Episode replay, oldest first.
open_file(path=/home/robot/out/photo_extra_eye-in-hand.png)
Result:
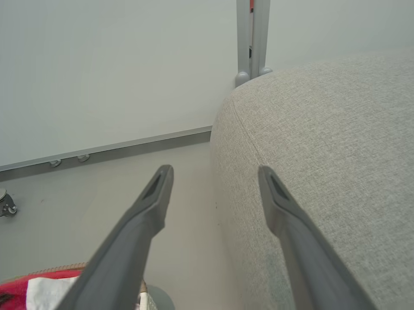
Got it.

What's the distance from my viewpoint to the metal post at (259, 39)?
Somewhere near 56 cm.
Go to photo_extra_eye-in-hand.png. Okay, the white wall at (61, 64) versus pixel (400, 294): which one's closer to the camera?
Going with pixel (400, 294).
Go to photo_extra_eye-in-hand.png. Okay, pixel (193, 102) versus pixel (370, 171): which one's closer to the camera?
Pixel (370, 171) sits closer.
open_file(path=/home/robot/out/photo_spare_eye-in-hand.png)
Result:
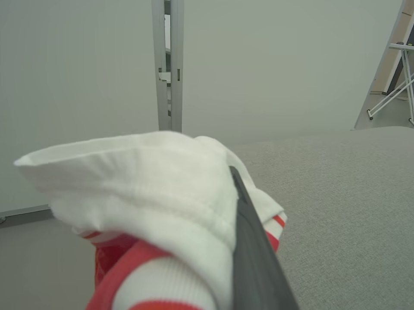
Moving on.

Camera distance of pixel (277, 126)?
91 cm.
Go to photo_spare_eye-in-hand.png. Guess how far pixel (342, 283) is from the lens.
Pixel (342, 283) sits about 21 cm away.
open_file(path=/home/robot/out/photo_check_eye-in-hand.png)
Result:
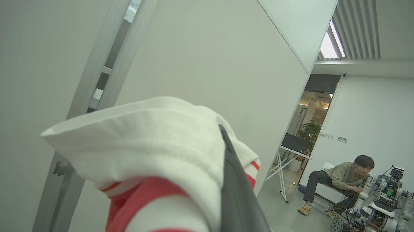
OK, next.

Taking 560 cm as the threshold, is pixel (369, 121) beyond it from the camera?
no
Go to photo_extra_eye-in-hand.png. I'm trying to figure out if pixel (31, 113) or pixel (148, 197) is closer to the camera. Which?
Should be pixel (148, 197).
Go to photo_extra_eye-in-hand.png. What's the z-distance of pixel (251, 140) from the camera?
Roughly 25 cm from the viewpoint.
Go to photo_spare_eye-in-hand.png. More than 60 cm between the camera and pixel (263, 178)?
no
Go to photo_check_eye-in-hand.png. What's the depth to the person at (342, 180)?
It's 181 cm away.
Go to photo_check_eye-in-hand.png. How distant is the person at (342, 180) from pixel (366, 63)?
Around 220 cm, point to point.
